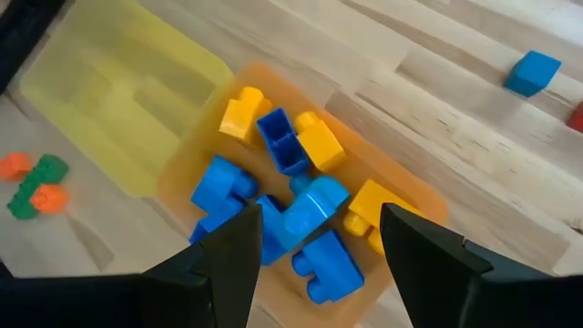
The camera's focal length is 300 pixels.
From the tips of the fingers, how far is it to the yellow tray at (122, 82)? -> About 45.0 cm straight-line.
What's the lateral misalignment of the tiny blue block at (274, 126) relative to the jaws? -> I'd say 3.6 cm left.
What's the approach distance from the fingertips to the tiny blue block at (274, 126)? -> Approx. 21.9 cm.
